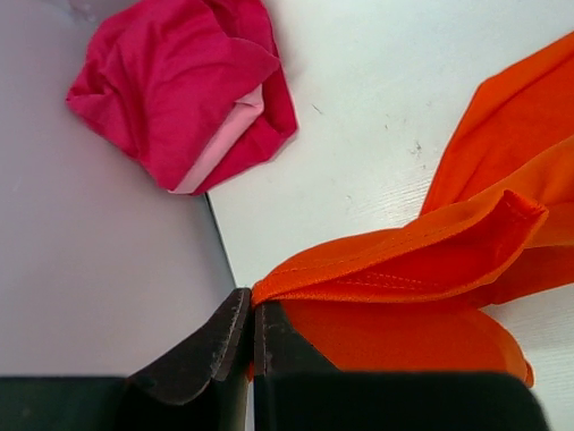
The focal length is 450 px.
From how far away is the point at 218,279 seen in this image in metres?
0.622

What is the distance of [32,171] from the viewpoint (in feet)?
1.435

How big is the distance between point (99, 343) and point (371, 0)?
1.564 feet

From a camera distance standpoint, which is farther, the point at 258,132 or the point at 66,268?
the point at 258,132

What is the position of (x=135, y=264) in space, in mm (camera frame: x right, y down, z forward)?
(-177, 58, 510)

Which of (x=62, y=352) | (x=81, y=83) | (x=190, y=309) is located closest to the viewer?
(x=62, y=352)

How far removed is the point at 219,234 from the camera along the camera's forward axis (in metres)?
0.630

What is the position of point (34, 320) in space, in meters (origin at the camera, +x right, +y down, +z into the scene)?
(-0.226, 0.094, 0.382)

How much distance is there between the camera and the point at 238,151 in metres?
0.565

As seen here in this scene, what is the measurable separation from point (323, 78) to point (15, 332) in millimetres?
426

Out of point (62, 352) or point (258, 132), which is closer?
point (62, 352)

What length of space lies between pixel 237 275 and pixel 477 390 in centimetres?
58.7

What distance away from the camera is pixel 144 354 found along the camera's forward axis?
47.2 cm

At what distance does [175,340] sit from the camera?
1.703 feet

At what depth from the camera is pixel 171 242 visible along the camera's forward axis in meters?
0.577

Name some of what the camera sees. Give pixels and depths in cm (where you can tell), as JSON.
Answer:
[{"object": "crumpled magenta pink t-shirt", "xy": [180, 79], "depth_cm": 50.9}, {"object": "wall", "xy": [50, 250], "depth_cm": 42.3}, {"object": "bright orange cloth t-shirt", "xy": [458, 250]}]

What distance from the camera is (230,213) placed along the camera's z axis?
615 mm

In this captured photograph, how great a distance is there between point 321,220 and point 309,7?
0.261m
